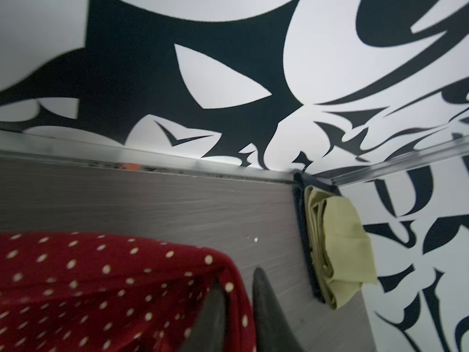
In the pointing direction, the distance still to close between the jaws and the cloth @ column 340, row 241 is 26.8 centimetres.
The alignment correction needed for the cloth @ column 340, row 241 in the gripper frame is 23.7 centimetres to the right and 25.2 centimetres down.
